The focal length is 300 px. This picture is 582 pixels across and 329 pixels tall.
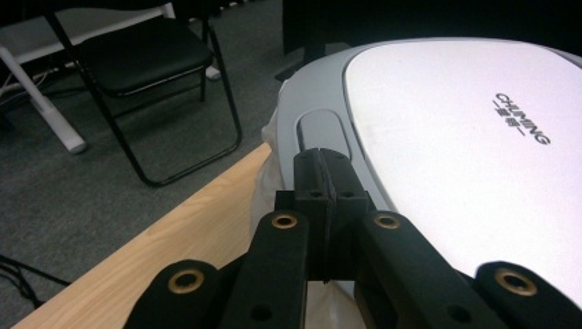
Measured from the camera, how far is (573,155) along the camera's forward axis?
12.5cm

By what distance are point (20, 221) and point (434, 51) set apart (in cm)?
136.7

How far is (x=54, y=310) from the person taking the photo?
0.314 metres

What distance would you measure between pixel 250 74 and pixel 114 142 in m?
0.742

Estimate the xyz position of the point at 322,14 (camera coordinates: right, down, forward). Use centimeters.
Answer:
(14.7, -65.6, 129.4)

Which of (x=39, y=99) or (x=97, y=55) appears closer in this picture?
(x=97, y=55)

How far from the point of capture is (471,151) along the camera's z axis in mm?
112

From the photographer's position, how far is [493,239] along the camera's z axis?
3.42 inches

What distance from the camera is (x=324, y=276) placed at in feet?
0.273

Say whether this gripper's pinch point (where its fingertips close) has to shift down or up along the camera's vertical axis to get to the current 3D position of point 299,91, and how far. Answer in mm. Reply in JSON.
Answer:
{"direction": "up", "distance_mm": 47}

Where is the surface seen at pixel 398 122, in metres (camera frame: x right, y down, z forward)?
(0.052, -0.020, 0.140)

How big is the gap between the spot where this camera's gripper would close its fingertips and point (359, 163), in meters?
0.023

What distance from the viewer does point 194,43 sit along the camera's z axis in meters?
1.008

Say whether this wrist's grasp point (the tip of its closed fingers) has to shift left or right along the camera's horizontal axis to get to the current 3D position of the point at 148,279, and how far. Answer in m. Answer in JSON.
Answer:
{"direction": "left", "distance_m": 0.171}

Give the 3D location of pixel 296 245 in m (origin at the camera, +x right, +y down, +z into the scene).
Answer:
(0.001, 0.018, 0.065)

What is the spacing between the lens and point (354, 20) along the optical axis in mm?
1319

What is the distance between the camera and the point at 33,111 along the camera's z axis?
4.605ft

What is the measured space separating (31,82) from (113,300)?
4.635 feet

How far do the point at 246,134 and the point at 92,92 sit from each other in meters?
0.588

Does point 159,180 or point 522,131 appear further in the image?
point 159,180

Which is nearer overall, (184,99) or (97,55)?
(97,55)

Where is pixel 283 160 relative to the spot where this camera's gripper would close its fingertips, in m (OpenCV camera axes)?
(-0.013, -0.008, 0.007)

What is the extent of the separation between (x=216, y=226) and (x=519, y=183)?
338mm

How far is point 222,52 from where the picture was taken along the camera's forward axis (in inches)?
68.48

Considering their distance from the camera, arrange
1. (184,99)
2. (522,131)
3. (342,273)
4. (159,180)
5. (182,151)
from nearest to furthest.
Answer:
(342,273)
(522,131)
(159,180)
(182,151)
(184,99)

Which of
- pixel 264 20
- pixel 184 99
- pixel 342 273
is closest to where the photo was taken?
pixel 342 273

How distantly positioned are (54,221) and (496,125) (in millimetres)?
1308
